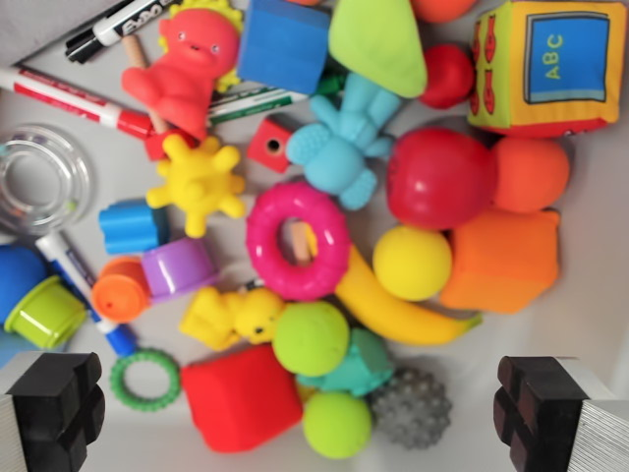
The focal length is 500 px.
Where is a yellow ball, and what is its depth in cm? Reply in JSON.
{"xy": [412, 263], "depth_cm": 37.6}
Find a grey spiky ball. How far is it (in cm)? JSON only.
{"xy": [413, 408], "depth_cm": 41.3}
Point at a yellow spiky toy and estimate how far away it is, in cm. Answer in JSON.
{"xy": [200, 181], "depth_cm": 35.4}
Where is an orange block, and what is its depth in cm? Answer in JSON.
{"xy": [501, 261], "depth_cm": 38.8}
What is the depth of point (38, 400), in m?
0.097
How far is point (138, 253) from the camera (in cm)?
41.7
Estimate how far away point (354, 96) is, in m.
0.364
